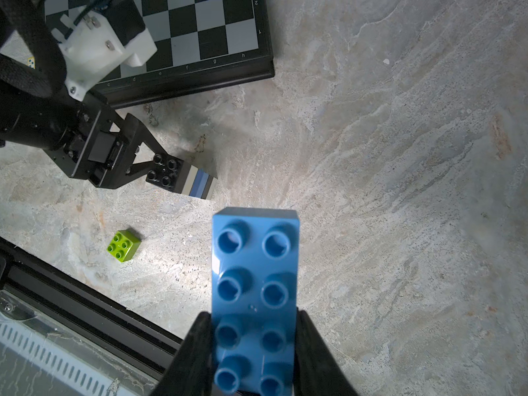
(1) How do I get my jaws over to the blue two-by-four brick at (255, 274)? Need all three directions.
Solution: 0.002 meters right; 0.031 meters up; 0.006 meters back.
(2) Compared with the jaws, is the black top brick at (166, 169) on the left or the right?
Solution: Left.
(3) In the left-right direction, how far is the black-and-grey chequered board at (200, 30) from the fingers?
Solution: 0.069 meters left.
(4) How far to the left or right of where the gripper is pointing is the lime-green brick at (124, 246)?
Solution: 0.183 meters left.
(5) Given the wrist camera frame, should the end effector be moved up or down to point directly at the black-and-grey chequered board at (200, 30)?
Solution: Up.
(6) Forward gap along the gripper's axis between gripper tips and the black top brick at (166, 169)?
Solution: 0.195 meters.
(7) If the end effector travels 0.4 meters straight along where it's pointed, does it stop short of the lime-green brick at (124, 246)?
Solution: No.
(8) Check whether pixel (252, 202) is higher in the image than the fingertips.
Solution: Yes.
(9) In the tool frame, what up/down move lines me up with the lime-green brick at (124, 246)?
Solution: 0.118 meters down.
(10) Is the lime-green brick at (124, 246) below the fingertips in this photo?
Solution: No.
